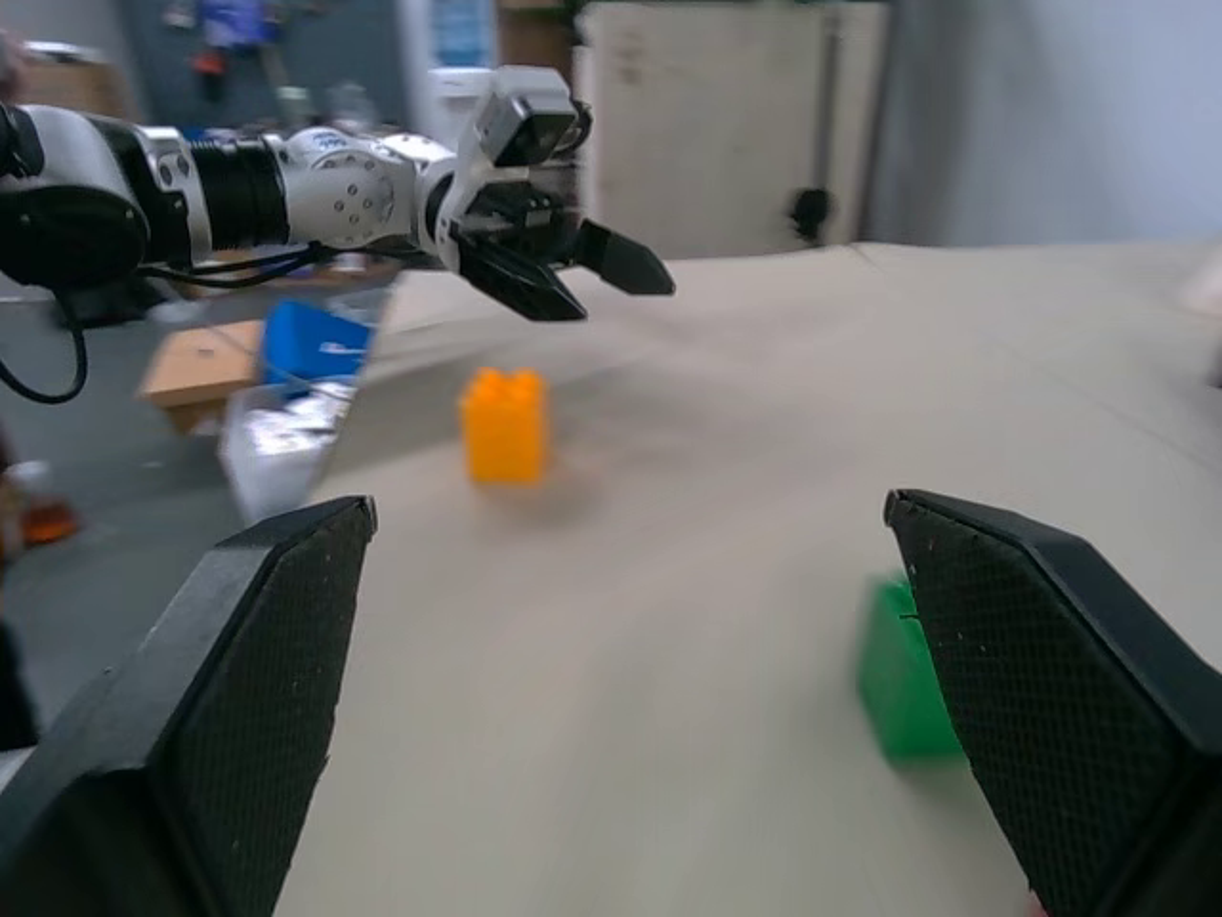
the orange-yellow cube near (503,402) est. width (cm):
4
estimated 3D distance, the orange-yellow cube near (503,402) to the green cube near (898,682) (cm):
19
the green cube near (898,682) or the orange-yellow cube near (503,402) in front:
green cube
